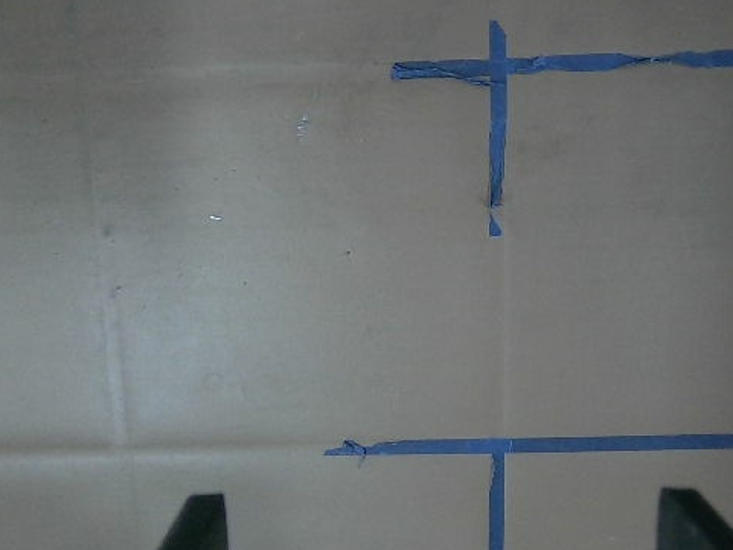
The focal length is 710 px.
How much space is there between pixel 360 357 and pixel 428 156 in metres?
0.135

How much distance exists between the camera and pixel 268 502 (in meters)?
0.480

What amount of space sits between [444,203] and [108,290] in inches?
8.62

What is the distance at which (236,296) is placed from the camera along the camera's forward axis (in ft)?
1.484

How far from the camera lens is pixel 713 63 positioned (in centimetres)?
40.9

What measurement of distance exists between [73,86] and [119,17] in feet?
0.164

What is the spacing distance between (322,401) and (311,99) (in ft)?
0.629

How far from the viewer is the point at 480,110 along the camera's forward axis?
0.421 metres

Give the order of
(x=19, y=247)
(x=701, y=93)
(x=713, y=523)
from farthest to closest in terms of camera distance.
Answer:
(x=19, y=247) > (x=701, y=93) > (x=713, y=523)

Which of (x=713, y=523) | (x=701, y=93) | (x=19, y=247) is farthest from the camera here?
(x=19, y=247)

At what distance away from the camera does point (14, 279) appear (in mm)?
457

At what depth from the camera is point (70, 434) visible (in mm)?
477

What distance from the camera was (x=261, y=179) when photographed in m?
0.436

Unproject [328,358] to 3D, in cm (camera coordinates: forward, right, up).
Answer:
(45.8, -2.4, -5.4)

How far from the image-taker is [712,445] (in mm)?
457

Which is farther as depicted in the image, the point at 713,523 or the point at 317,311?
the point at 317,311

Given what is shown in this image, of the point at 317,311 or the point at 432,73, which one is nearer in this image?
the point at 432,73

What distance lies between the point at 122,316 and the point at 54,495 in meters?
0.137

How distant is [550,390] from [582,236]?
3.99 inches

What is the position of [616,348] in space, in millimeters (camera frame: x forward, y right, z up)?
(447, 158, -46)

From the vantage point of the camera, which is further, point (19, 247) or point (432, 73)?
point (19, 247)

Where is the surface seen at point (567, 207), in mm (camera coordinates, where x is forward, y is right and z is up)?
(430, 123, 41)

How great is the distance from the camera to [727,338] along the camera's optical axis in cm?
44.2
